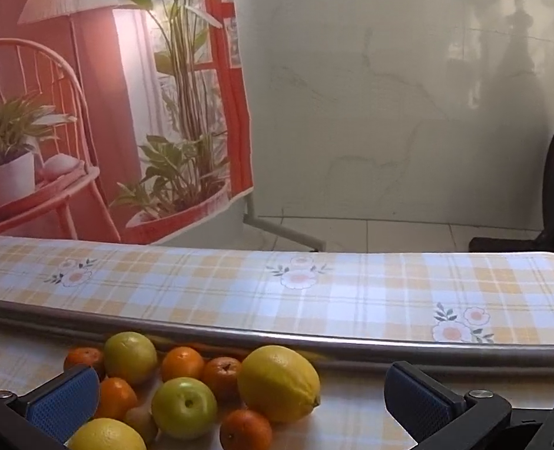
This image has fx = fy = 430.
### Has the spot at (544, 217) got more than 21 in of space between it and the camera?
Yes

### Which one's nearer, the spot at (387, 8) or the spot at (360, 367)?
spot at (360, 367)

### Which object lies further away from the lens, the spot at (63, 402) or the spot at (441, 91)?
spot at (441, 91)

### Measure the spot at (441, 91) to the spot at (387, 8), straight line. (in inches)
12.1

### Between the spot at (546, 329) and the spot at (483, 140), which is at greater depth?
spot at (483, 140)

### From the spot at (544, 217), how far is the spot at (360, 367)? (in inches)
46.0

### distance from the spot at (63, 402) to the spot at (546, 329)? (in inches)
16.6

